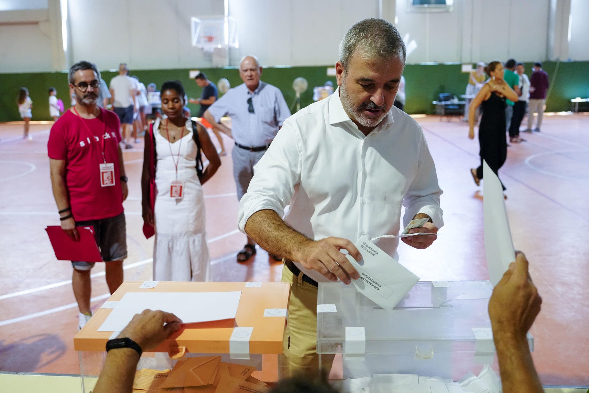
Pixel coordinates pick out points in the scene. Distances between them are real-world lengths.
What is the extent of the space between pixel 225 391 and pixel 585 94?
23.2 metres

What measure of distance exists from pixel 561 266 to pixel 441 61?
17894 millimetres

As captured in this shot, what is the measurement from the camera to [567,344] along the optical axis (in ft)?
12.4

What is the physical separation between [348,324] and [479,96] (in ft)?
22.7

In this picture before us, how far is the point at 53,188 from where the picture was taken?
12.6ft

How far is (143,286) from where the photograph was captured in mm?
2084

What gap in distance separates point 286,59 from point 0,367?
19.4 meters

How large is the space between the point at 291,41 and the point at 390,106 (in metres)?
20.4

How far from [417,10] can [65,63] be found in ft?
46.6

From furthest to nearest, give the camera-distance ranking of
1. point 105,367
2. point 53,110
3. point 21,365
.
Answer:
point 53,110 → point 21,365 → point 105,367

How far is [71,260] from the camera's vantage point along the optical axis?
3.94m

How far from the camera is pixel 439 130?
55.3 feet

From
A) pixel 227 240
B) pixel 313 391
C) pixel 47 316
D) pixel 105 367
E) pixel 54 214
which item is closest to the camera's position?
pixel 313 391

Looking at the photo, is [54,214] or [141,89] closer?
[54,214]

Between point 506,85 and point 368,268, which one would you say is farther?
point 506,85

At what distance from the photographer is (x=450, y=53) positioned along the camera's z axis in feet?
71.4

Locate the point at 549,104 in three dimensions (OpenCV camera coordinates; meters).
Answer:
(10.12, -3.66, 21.22)

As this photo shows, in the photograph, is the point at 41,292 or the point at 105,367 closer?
the point at 105,367

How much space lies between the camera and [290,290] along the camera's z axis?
2.38 m

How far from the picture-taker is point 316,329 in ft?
7.69

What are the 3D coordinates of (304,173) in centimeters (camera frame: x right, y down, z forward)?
(4, -9, 222)

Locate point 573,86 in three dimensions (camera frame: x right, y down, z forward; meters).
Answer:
(10.97, -4.31, 21.06)

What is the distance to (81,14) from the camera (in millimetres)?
21500
